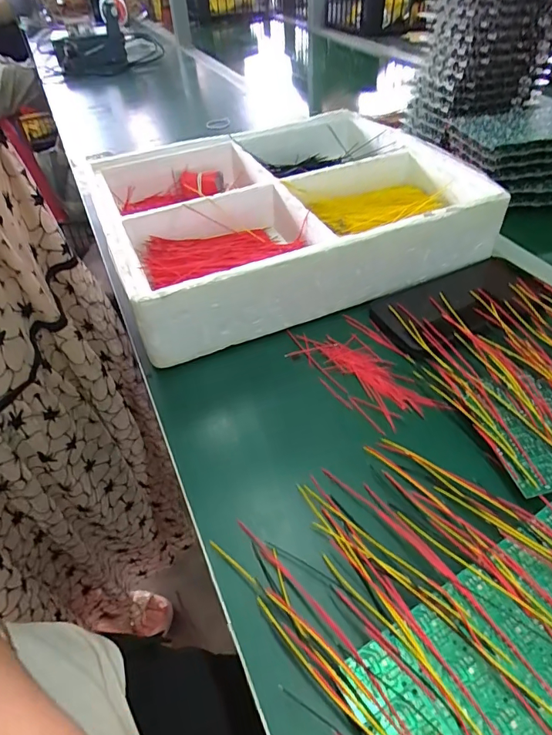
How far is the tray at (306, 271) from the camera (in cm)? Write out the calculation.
Opposite edges: (128, 314), (503, 189)
Physical size ≈ 44.4 cm
Size in the image = √((503 - 128)² + (314 - 189)²) = 395 px
Focal length ≈ 460 px
Distance from the camera = focal length × physical size / size in the image = 460 × 44.4 / 395 = 51.7 cm
